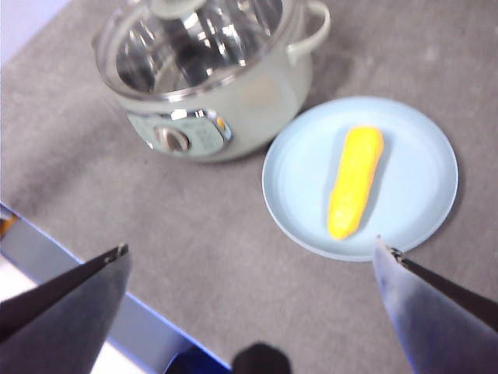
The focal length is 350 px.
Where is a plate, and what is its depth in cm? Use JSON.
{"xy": [420, 164], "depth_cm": 37.7}
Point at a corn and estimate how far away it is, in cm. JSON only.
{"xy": [354, 182], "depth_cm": 35.5}
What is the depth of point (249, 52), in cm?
46.5
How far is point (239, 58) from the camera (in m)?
0.47
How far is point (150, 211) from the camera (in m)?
0.45
